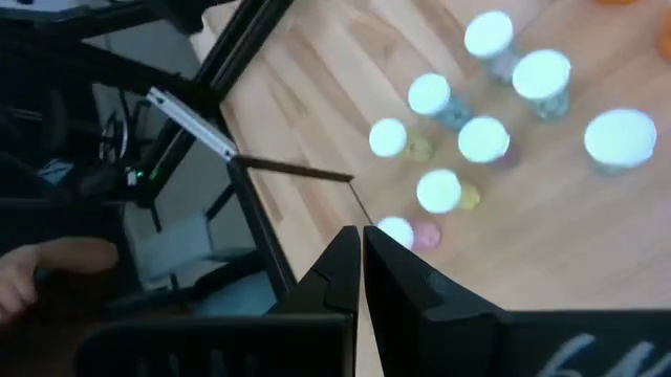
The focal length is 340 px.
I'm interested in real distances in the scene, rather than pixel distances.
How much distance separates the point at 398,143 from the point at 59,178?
61.4 cm

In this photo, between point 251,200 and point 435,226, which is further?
point 435,226

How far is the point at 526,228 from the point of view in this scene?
23.2 centimetres

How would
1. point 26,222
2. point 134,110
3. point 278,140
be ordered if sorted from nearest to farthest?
point 278,140 → point 26,222 → point 134,110

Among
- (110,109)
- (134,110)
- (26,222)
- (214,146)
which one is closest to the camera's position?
(214,146)

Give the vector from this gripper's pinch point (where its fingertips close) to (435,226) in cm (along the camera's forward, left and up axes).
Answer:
(16.2, -7.1, -1.3)

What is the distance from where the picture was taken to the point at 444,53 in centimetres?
32.5

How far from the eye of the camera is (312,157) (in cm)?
41.7

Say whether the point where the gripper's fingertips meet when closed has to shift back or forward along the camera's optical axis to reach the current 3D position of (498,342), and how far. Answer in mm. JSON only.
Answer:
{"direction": "back", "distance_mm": 73}

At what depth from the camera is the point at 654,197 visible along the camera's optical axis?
194 millimetres

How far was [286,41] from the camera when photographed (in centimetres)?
46.6

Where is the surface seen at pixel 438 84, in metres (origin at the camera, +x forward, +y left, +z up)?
(0.215, -0.067, 0.065)

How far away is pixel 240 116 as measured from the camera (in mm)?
515

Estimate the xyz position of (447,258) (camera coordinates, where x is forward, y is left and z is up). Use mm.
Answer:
(264, -89, -55)

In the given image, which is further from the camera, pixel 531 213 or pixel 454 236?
pixel 454 236

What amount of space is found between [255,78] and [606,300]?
1.534ft

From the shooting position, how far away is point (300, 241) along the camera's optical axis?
419 mm

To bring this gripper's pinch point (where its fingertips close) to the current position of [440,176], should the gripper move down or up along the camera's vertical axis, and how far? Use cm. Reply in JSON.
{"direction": "up", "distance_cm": 2.5}

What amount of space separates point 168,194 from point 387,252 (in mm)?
2493

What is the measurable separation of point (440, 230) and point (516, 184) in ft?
0.210

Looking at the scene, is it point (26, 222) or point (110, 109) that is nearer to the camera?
point (26, 222)

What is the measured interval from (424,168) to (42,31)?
426 millimetres

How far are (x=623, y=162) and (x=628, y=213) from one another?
65 mm

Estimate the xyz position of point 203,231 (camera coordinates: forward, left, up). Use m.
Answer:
(0.676, 0.254, -0.090)

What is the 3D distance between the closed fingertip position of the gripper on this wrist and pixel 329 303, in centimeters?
4.9

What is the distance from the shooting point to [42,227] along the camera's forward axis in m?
2.278

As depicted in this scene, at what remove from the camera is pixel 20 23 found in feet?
1.174
